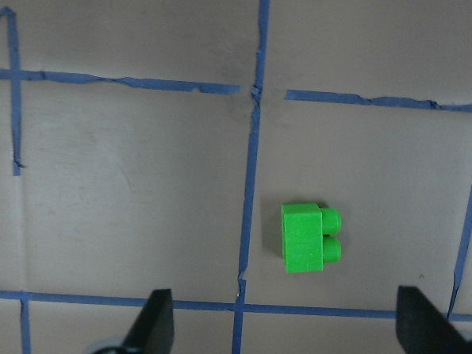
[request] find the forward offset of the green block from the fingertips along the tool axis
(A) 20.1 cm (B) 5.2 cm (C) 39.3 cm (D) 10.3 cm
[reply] (A)
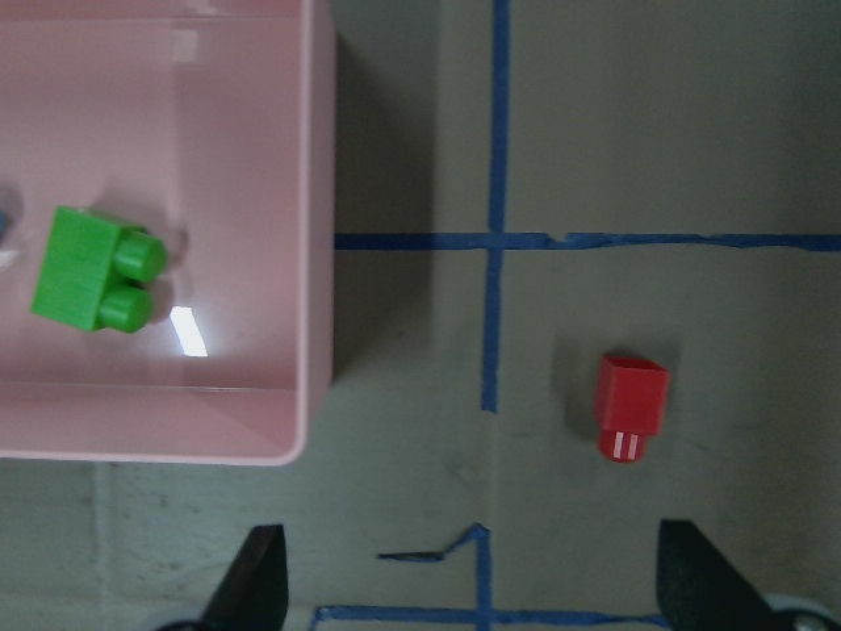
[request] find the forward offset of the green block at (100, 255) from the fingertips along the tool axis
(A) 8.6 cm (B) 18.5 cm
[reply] (B)
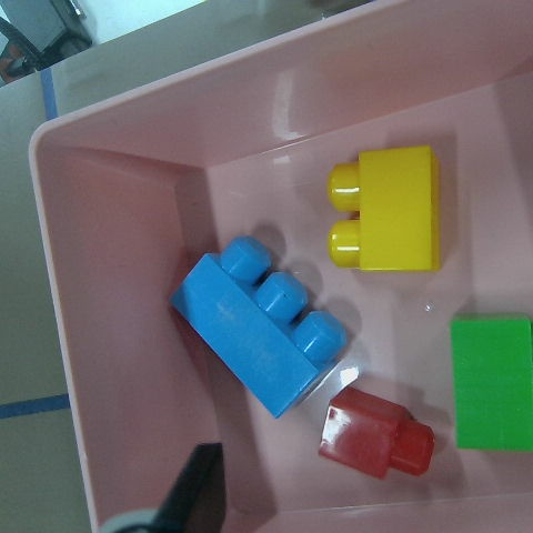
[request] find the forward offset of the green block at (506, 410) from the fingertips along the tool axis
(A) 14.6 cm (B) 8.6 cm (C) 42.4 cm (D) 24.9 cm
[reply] (B)
